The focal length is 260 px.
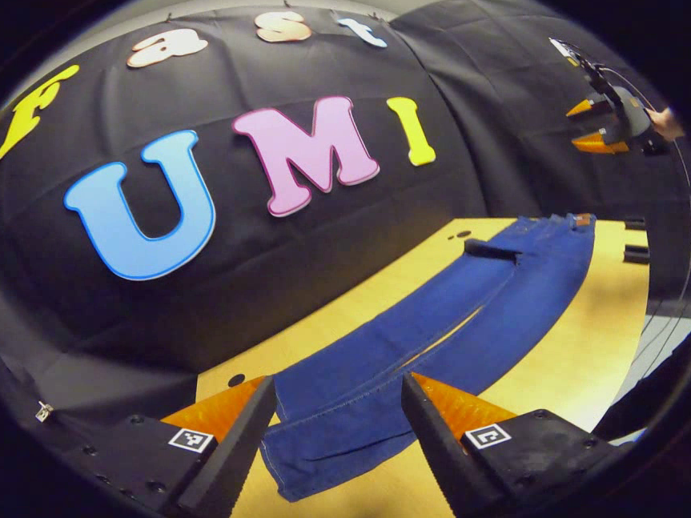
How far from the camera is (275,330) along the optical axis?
0.635 meters

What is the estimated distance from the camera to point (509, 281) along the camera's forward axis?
0.478m

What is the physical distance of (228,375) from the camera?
539 mm

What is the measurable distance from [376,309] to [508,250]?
0.391 m

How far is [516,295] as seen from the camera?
42.0cm

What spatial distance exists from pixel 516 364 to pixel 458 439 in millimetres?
340

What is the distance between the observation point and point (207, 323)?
53.6 cm

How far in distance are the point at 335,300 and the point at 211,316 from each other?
13.47 inches

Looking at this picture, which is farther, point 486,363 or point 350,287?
point 350,287

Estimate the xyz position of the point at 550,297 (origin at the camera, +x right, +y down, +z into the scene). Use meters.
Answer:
(0.386, 0.080, 0.363)

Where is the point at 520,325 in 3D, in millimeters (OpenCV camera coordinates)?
(300, 127, 349)

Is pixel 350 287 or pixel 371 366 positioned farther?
pixel 350 287

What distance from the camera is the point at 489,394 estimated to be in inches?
10.67

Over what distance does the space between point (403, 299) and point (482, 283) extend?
193mm

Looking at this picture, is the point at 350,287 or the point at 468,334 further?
the point at 350,287

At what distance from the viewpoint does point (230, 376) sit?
1.739 ft

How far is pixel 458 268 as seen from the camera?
0.620 meters
